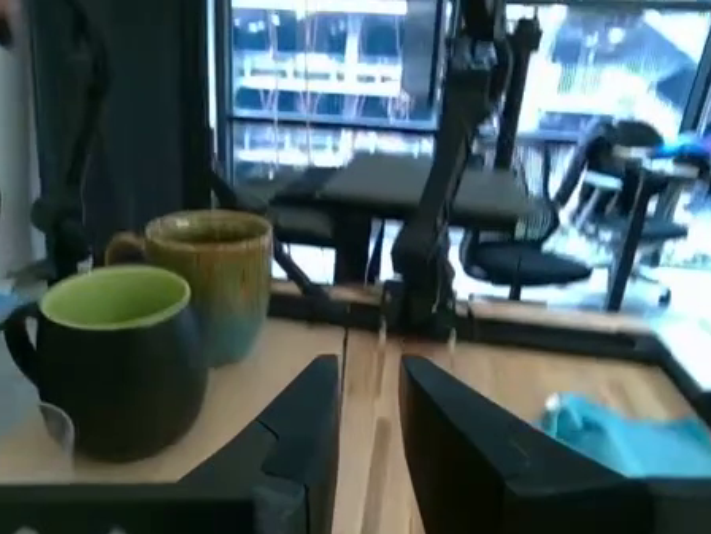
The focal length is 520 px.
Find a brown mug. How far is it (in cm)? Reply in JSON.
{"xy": [210, 272], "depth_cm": 37.9}
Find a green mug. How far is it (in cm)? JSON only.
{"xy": [118, 358], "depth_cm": 27.7}
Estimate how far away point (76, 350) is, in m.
0.272
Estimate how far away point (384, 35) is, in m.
3.634
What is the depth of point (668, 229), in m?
3.148
